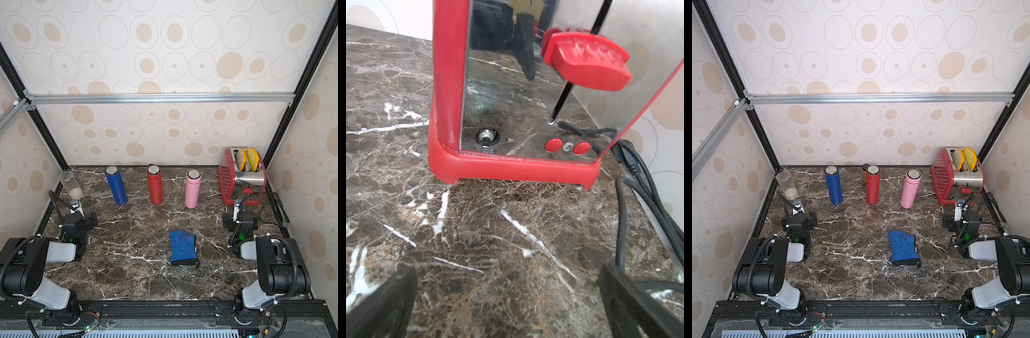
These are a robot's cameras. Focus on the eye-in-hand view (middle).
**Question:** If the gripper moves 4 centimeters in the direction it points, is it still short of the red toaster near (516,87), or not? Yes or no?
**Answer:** yes

